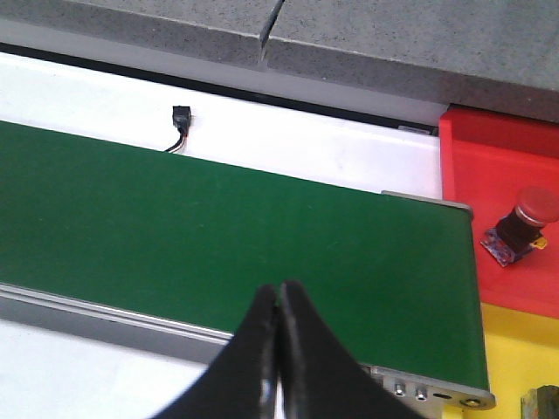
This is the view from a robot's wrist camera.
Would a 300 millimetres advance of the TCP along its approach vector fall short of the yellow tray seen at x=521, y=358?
No.

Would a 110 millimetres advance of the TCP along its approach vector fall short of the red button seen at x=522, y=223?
Yes.

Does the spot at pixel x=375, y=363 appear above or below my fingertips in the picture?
In the picture, the spot at pixel x=375, y=363 is below the fingertips.

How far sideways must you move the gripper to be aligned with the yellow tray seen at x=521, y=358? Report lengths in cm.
In the left-right direction, the yellow tray seen at x=521, y=358 is displaced from the claw by 19.5 centimetres to the right.

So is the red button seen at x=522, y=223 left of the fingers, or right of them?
To reach the red button seen at x=522, y=223, the hand has to go right.

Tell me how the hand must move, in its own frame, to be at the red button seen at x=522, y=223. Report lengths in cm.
The TCP reaches the red button seen at x=522, y=223 after a tool-frame translation of 20.8 centimetres to the right, 8.1 centimetres down and 24.8 centimetres forward.

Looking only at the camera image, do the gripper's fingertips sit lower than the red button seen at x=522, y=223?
Yes.

